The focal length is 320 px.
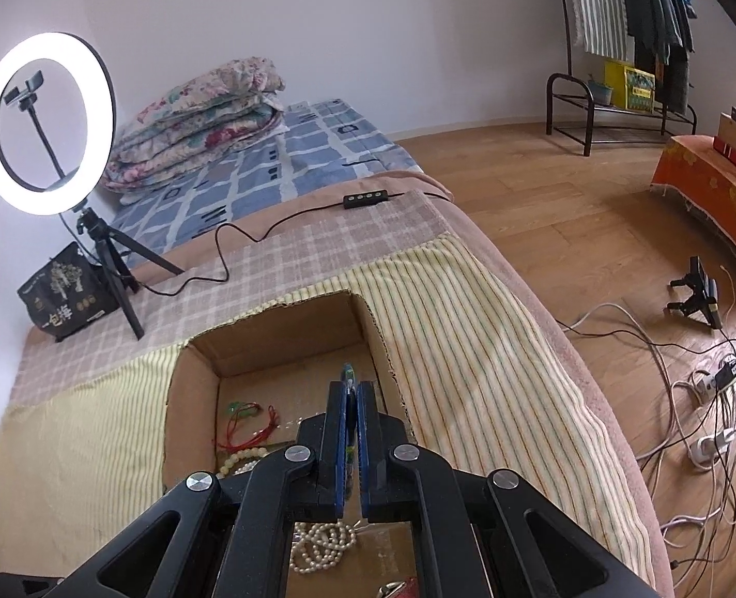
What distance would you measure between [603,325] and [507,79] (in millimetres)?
1501

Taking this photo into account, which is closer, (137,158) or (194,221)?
(194,221)

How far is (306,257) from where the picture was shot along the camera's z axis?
401mm

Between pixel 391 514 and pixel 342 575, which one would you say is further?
pixel 342 575

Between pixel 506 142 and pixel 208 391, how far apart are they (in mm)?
1613

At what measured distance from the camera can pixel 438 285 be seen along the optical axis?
1.038ft

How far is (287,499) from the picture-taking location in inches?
2.38

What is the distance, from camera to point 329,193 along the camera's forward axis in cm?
51.2

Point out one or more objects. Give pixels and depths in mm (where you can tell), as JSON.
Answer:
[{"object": "lit ring light", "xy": [45, 123]}, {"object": "bed", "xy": [306, 255], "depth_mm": 405}]

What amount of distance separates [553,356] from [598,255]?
72.8 cm

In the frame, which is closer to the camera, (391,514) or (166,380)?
(391,514)

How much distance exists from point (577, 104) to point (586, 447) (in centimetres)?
162.1

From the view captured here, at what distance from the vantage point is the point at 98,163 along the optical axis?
0.808 feet

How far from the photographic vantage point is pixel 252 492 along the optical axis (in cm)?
5.8

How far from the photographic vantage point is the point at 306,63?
1149mm

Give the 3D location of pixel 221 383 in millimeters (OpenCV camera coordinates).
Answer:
(-141, 81, 278)

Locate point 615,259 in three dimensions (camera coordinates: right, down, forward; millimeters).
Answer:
(720, -121, 714)

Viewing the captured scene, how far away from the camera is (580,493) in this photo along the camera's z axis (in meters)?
0.159
